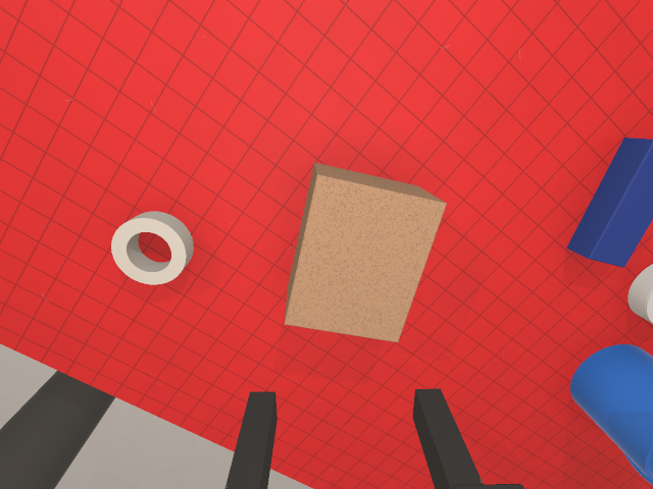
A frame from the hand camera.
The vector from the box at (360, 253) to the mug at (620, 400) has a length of 278 millimeters.
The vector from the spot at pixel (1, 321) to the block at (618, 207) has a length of 499 millimeters.
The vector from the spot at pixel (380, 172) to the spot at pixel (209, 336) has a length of 203 millimeters.
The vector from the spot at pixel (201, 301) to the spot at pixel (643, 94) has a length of 379 millimeters.
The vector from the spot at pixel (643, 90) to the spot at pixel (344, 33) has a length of 226 millimeters.
